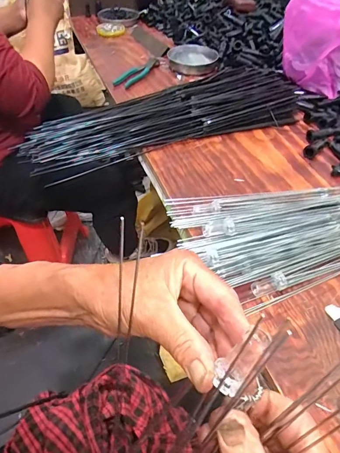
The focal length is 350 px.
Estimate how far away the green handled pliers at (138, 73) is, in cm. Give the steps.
Edges: (114, 86), (158, 58)
True size across the line of sight ≈ 12.9 cm
Apparent size = √((158 - 114)² + (86 - 58)²) = 52 px
Depth = focal length × true size / apparent size = 350 × 12.9 / 52 = 86.8 cm
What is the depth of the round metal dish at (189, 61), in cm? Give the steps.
Edges: (167, 57), (218, 59)
True size across the line of sight ≈ 13.4 cm
Apparent size = √((218 - 167)² + (59 - 57)²) = 51 px
Depth = focal length × true size / apparent size = 350 × 13.4 / 51 = 92.0 cm
